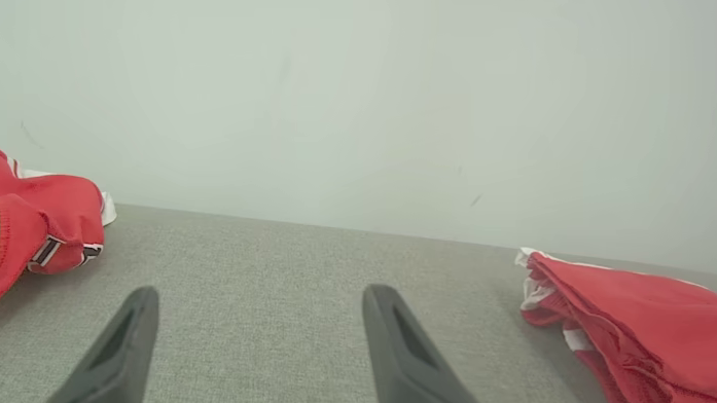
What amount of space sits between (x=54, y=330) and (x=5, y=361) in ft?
0.113

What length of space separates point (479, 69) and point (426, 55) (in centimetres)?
6.6

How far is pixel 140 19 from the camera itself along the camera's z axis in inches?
22.80

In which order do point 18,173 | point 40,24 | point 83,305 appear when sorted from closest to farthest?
point 83,305 < point 18,173 < point 40,24

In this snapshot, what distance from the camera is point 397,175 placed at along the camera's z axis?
0.678 meters

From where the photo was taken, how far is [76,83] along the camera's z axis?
586 mm

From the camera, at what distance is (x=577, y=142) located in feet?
2.286

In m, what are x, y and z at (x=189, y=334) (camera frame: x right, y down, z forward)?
(-0.102, 0.080, 0.284)

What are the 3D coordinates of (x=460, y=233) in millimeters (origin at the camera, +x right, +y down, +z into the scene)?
(135, 46, 715)

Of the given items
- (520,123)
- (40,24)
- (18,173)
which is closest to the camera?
(18,173)

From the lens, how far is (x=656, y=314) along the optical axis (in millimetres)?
319

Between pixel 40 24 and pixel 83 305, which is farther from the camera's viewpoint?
pixel 40 24

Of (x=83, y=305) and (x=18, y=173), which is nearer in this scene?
(x=83, y=305)

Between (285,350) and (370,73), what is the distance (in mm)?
424

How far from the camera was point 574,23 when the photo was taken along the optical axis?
652 mm

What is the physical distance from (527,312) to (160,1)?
507mm

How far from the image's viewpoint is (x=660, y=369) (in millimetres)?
273

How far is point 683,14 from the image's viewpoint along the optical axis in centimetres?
66.7

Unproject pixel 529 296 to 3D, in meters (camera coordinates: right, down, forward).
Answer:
(0.120, 0.069, 0.376)

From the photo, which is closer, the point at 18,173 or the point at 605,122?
the point at 18,173

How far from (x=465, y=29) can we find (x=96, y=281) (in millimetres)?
500

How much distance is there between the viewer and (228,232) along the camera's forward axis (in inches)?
17.31

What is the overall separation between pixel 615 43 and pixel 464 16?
180mm
